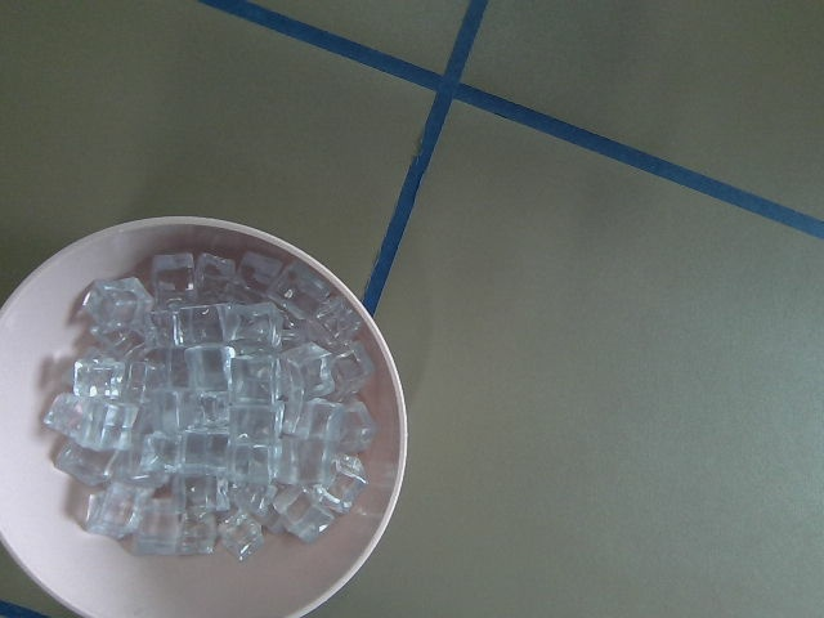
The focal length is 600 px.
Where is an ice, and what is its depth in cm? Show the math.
Location: (241, 534)
Opposite edges: (226, 520), (256, 550)
Apparent span = √((256 − 226)² + (550 − 520)²) = 42 px
True span ≈ 2.4 cm
Distance from the camera = focal length × true span / apparent span = 600 × 2.4 / 42 = 34.3 cm
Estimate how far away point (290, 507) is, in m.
0.33
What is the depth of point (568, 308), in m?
0.37
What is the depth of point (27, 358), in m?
0.29
